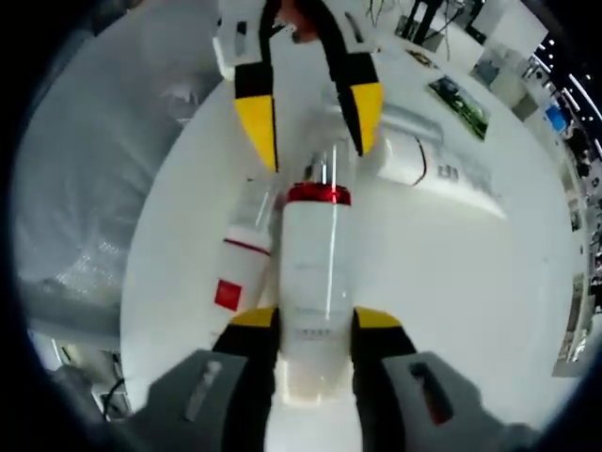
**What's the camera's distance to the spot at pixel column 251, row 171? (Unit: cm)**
About 14.6 centimeters from the camera.

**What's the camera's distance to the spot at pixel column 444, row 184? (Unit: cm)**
About 13.3 centimeters from the camera.

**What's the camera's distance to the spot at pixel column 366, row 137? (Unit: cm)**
About 11.6 centimeters from the camera.

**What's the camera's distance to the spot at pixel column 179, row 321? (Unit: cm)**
About 11.1 centimeters from the camera.

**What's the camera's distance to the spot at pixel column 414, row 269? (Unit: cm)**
About 13.5 centimeters from the camera.

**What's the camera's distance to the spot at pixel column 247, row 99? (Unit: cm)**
About 9.0 centimeters from the camera.

